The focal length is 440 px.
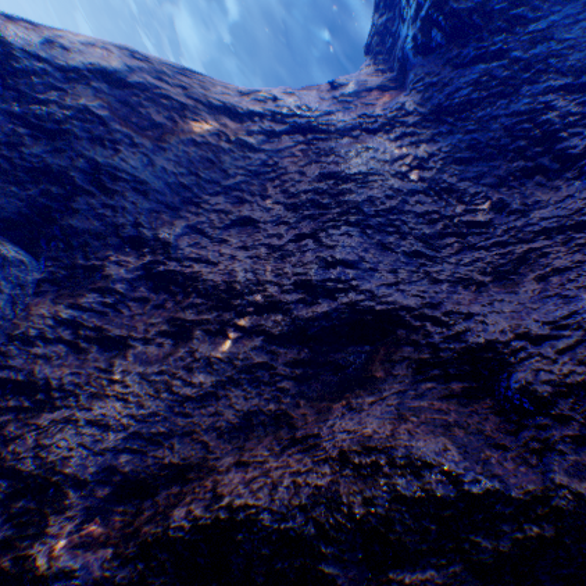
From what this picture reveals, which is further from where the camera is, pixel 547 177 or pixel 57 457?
pixel 547 177

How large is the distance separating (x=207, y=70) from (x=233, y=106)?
18543mm

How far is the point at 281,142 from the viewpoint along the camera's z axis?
3.47m

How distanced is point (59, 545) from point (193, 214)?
1.98 meters

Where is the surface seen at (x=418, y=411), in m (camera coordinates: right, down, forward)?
(0.53, 0.49, 1.85)

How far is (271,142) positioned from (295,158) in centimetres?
30

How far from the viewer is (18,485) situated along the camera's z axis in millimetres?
2098

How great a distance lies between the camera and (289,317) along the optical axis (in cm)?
246

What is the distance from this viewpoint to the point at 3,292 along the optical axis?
261 cm

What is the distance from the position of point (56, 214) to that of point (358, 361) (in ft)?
7.05

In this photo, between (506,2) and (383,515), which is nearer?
(383,515)

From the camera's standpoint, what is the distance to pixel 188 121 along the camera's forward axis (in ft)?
11.1

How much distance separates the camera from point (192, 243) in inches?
117

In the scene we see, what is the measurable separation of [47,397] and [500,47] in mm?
3585

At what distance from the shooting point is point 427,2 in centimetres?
325

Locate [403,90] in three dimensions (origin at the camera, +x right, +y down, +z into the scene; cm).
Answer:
(99, -180, 374)

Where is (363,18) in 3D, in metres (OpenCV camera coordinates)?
(1.77, -6.85, 10.44)

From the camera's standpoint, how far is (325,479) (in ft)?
5.68

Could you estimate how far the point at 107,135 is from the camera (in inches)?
122

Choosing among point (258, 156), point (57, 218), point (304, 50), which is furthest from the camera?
point (304, 50)

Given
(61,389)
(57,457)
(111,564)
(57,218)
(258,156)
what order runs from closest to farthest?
(111,564), (57,457), (61,389), (57,218), (258,156)

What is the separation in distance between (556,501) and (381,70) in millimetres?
4106

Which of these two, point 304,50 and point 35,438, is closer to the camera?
point 35,438
